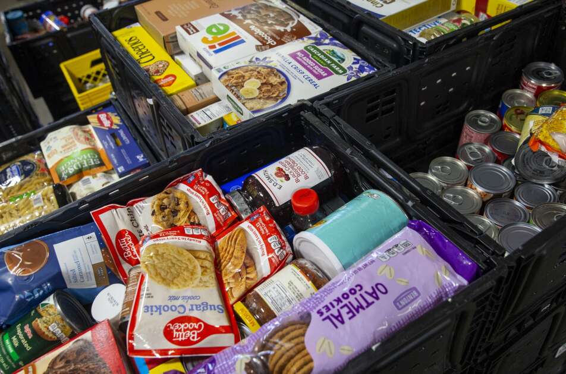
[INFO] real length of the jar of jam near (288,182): 0.153 m
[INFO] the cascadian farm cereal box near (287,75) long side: 0.233 m
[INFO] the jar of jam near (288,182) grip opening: 0.082 m
